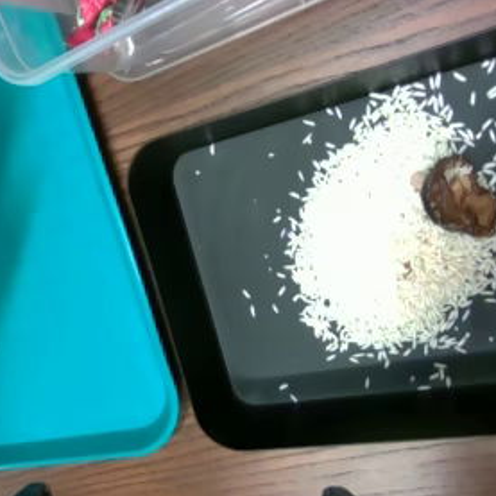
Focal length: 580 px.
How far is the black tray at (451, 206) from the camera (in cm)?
29.1
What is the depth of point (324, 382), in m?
0.355
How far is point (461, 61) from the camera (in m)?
0.277
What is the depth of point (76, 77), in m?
0.351
